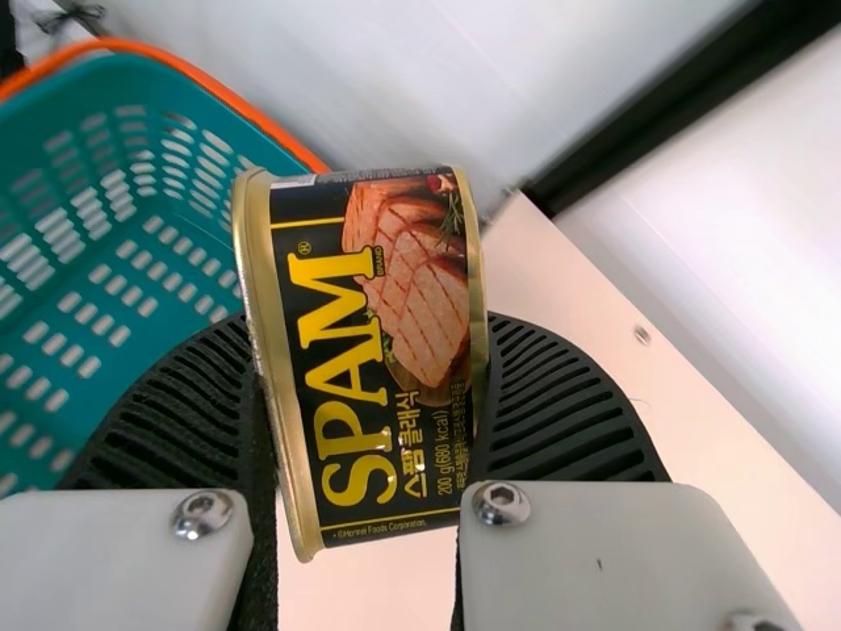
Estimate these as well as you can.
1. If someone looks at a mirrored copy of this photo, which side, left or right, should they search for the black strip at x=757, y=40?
left
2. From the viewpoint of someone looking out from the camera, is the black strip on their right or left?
right
